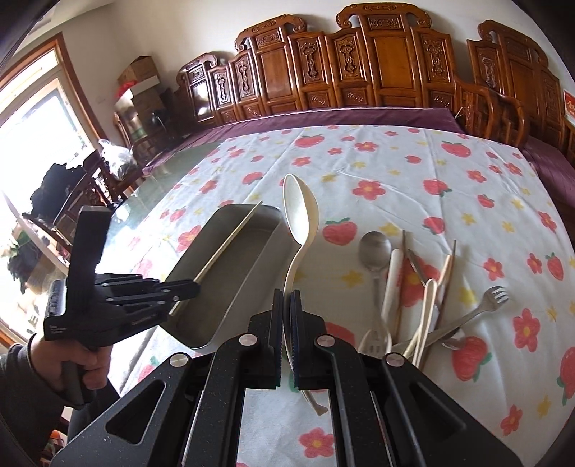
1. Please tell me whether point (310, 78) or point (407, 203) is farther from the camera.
Point (310, 78)
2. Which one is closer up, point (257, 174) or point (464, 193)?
Point (464, 193)
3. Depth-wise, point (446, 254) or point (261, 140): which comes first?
Point (446, 254)
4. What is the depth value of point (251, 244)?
338 millimetres
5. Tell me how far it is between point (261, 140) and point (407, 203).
506 millimetres
